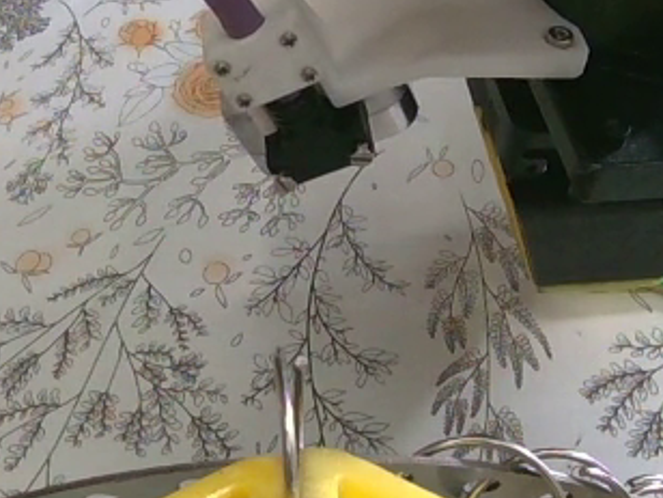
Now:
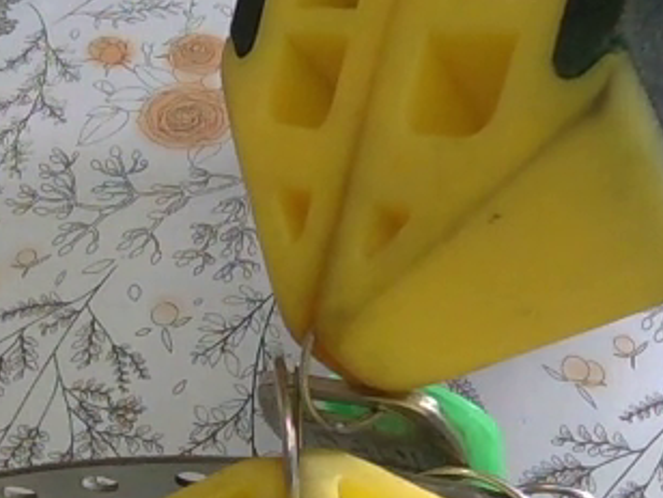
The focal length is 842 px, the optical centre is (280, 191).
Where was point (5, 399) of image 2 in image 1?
[74, 369]
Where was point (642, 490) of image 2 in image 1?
out of view
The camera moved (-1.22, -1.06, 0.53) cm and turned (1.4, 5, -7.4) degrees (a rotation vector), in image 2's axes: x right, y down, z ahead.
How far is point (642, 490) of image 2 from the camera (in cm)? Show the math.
Match in image 1: out of view, so can't triangulate
Depth: about 23.8 cm
